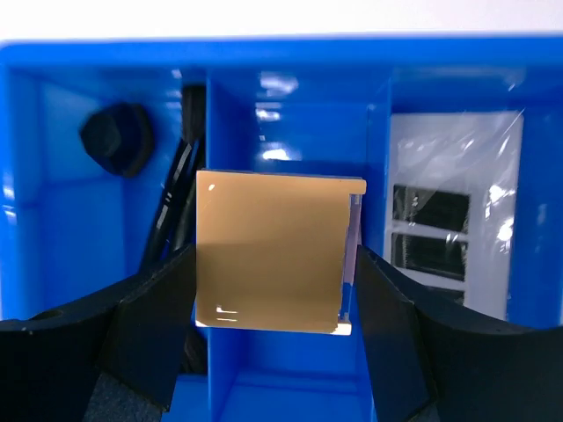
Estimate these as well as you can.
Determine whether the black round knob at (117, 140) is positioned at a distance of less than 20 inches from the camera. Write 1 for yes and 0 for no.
1

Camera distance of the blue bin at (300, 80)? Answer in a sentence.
Relative to the camera, the blue bin at (300, 80) sits at a depth of 6.4 inches.

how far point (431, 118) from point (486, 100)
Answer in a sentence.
Measured point to point, point (431, 118) and point (486, 100) are 1.1 inches apart.

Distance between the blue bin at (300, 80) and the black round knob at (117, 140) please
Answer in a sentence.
Taking depth into account, the blue bin at (300, 80) and the black round knob at (117, 140) are 4.2 inches apart.

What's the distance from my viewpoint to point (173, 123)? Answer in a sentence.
Along the camera's viewing axis, point (173, 123) is 8.6 inches out.

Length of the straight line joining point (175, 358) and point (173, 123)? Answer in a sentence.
A string stretched from point (175, 358) to point (173, 123) would measure 5.8 inches.

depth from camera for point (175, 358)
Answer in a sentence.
Relative to the camera, point (175, 358) sits at a depth of 4.8 inches.

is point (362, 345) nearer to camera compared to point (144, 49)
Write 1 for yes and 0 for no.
0

